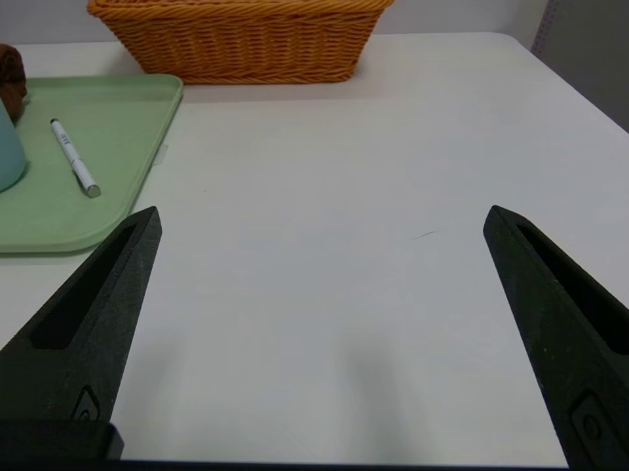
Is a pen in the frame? Yep.
